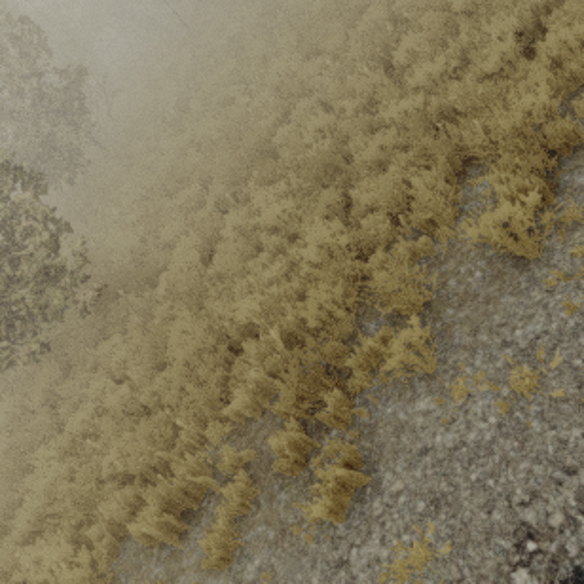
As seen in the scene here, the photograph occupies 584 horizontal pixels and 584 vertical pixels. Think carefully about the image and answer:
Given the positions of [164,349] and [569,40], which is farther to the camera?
[164,349]

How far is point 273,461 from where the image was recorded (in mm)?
5624

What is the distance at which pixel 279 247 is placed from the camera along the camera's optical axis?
26.6ft

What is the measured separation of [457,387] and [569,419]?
839 mm

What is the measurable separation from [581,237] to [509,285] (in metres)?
0.66

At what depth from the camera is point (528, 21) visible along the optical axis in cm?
697

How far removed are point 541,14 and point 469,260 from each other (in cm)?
380

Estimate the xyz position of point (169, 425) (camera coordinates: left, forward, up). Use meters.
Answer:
(1.40, 7.11, -1.51)

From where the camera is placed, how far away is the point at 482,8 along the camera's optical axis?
7.25 m

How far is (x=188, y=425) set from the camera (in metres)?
6.85

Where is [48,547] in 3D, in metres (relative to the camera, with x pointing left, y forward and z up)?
(2.69, 6.95, -2.79)

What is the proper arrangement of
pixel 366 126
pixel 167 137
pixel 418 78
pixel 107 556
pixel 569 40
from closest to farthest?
pixel 569 40 < pixel 107 556 < pixel 418 78 < pixel 366 126 < pixel 167 137

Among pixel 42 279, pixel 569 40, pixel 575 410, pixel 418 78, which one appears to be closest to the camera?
pixel 575 410

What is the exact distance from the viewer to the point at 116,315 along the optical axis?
32.0 ft

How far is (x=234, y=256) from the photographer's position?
8337mm

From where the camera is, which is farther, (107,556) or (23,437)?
(23,437)

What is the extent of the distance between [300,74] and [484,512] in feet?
27.5

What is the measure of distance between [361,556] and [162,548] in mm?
2409

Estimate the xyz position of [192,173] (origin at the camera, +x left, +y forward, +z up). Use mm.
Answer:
(1933, 11698, 2344)

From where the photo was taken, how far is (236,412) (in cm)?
639

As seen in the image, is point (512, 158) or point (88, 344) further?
point (88, 344)

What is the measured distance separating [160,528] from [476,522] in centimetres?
312

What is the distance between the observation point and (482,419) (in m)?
4.37
